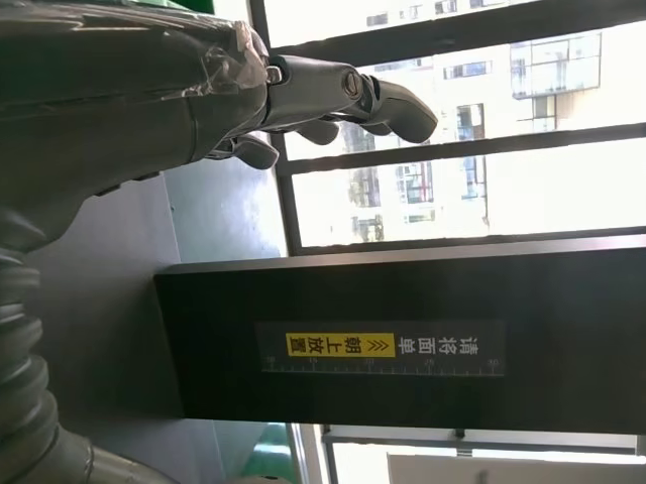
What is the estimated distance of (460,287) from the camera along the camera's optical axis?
0.34 m

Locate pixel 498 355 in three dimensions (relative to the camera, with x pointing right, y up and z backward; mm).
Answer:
(137, -89, -337)

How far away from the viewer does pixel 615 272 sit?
0.31m

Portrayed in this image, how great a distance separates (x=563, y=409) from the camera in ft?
1.09

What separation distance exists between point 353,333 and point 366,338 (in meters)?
0.01

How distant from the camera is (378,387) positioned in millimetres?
367

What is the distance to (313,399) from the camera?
385mm

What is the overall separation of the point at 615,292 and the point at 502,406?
4.82 inches

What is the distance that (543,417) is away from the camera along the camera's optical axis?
1.111ft

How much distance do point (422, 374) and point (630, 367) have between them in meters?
0.15

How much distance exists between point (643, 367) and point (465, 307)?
0.14m

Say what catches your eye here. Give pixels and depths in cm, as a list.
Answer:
- yellow label (383,345): 35.8 cm

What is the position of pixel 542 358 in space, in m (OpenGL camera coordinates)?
(0.169, -0.090, -0.330)

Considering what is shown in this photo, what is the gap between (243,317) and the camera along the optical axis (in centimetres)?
38.4

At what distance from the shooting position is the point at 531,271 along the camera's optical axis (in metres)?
0.32
